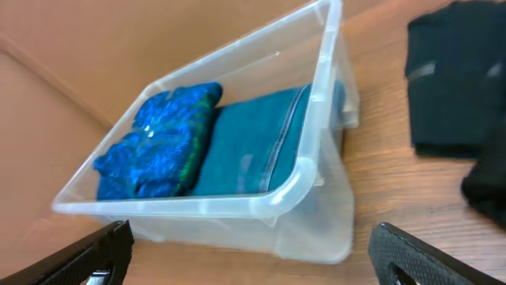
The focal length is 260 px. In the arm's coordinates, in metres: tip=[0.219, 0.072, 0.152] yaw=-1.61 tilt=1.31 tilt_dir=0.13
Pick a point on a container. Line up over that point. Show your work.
Container: at (198, 207)
Where the gripper would land: below the picture
Error right in the picture ≈ -0.068 m
Error up in the picture ≈ 0.055 m
Picture right, in the arm's axes = (cos(yaw), sin(yaw)) = (cos(-1.61), sin(-1.61)) = (-0.039, -0.999)
Picture up, in the arm's axes = (-sin(yaw), cos(yaw)) = (0.999, -0.039)
Move = error right * picture right + error up * picture up = -0.068 * (-0.039, -0.999) + 0.055 * (0.999, -0.039) = (0.058, 0.066) m
Target = tip + move = (0.219, 0.072) + (0.058, 0.066) = (0.277, 0.138) m
Distance to move = sqrt(0.058^2 + 0.066^2) = 0.088 m
Lined up already (within 0.02 m)? 0.088 >= 0.02, so no
